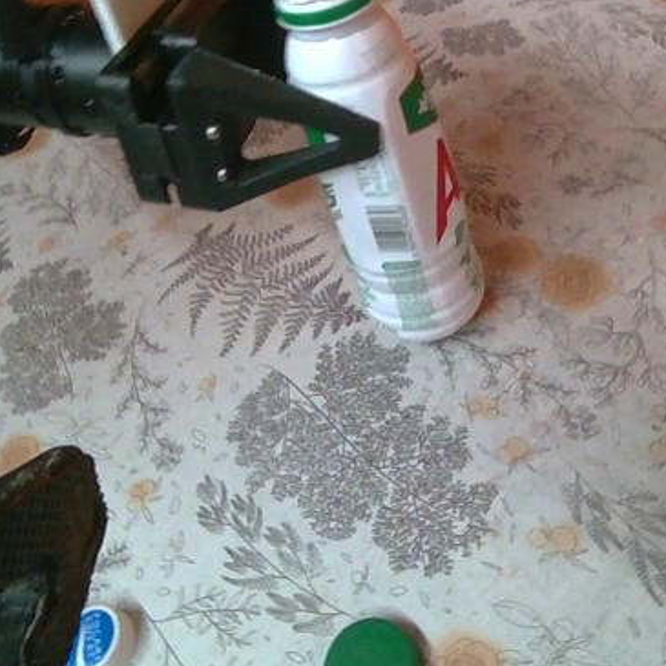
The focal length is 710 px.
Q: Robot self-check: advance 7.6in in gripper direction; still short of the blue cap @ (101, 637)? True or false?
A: false
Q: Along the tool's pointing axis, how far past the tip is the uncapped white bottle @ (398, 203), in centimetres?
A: 21.5
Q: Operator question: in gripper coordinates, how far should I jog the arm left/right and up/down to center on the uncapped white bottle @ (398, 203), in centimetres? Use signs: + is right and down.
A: [-0.5, 5.6]
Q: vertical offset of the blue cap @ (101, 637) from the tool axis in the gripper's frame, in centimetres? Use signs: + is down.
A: 22.5
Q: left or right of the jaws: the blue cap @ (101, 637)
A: left
